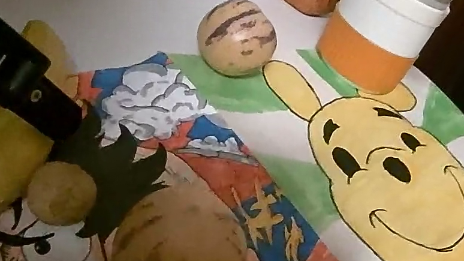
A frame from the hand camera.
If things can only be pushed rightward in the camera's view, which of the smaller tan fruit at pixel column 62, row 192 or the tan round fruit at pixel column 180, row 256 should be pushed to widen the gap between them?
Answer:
The tan round fruit
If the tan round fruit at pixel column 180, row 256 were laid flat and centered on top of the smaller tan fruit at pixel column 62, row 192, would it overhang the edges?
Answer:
Yes
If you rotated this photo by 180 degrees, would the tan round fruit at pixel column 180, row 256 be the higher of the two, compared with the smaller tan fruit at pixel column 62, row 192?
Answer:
Yes
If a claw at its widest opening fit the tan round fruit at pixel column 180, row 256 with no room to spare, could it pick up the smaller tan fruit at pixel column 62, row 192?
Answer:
Yes
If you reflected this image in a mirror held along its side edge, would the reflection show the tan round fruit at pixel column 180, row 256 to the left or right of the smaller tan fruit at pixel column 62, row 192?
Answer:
Left
